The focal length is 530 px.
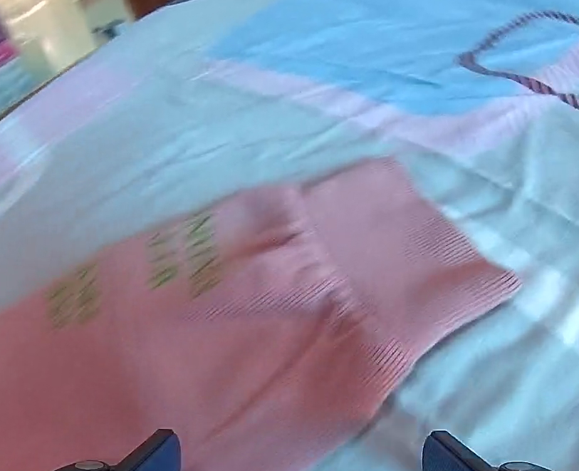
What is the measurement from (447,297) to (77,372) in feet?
0.495

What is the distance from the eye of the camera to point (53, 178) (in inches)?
13.06

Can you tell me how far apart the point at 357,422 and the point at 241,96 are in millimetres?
230

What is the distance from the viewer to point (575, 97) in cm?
23.7

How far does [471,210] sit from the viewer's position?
8.15 inches

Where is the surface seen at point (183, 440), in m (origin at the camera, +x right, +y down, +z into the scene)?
(-0.037, 0.069, 0.169)

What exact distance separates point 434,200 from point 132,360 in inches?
5.50

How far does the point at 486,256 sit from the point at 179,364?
0.402ft

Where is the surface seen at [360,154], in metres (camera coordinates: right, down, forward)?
(0.034, -0.039, 0.250)

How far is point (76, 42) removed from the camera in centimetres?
228.7

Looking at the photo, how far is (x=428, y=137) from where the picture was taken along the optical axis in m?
0.246

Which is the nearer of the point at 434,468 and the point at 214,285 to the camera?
the point at 434,468

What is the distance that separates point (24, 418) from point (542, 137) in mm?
262

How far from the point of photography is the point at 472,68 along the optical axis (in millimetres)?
280

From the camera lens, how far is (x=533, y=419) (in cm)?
14.2

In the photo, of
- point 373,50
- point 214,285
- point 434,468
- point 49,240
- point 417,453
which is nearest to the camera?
point 434,468

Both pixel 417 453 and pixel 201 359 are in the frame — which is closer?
pixel 417 453

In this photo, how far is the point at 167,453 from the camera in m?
0.113

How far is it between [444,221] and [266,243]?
7.3 cm

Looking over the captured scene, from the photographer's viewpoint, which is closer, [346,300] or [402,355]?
[402,355]

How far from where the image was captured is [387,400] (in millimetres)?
161

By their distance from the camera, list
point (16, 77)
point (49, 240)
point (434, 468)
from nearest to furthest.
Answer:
point (434, 468), point (49, 240), point (16, 77)

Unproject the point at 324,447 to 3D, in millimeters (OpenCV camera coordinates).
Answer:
(11, 66, 155)
